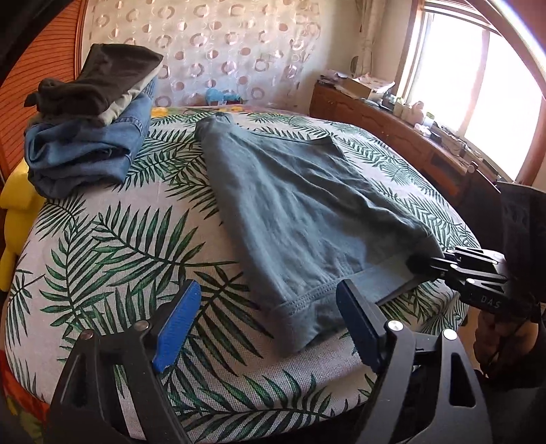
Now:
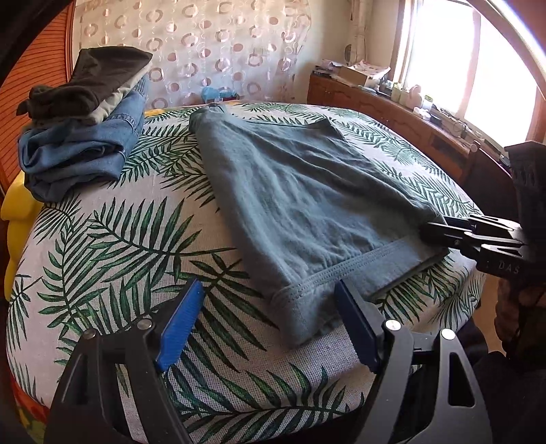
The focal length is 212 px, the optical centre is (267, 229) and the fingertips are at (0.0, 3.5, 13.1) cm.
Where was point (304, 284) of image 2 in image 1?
[299, 301]
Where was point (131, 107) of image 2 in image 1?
[140, 110]
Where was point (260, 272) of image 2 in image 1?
[259, 286]
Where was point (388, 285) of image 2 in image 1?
[377, 302]
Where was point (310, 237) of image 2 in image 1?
[307, 256]
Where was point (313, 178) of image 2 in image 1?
[312, 198]
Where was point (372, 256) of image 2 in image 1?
[363, 275]
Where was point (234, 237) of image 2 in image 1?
[236, 252]
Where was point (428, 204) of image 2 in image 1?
[420, 224]
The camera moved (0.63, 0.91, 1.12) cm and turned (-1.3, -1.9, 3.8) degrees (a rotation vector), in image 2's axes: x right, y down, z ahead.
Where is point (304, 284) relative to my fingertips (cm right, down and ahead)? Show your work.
Same point in image 1: (299, 301)
Lens distortion: small
Without the rotation = (299, 301) rotated by (1.3, 1.9, -3.8) degrees = (311, 294)
Parallax in y = 294 - 284 = 10 px
Pixels from centre = 294 - 229 = 65 px
Depth = (focal length × move down - pixels from centre × move ahead) / parallax = (212 × 0.91 - 65 × 1.12) / 10 = (192.92 - 72.8) / 10 = 120.12 / 10 = 12.0 cm
Right of the camera ≈ 2.1 cm
Down from the camera ≈ 3.3 cm
Offset = (right, down, depth) - fingertips = (2.1, 3.3, 12.0) - (0.0, 3.5, 13.1) = (2.1, -0.2, -1.1) cm
Between the fingers? maybe
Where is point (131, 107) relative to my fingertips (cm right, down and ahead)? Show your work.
Same point in image 1: (140, 110)
Lens distortion: too large to triangulate
Depth ≈ 18.8 cm
Right of the camera ≈ -16.9 cm
Down from the camera ≈ -15.1 cm
Offset = (right, down, depth) - fingertips = (-16.9, -15.1, 18.8) - (0.0, 3.5, 13.1) = (-16.9, -18.6, 5.7) cm
Between the fingers? no
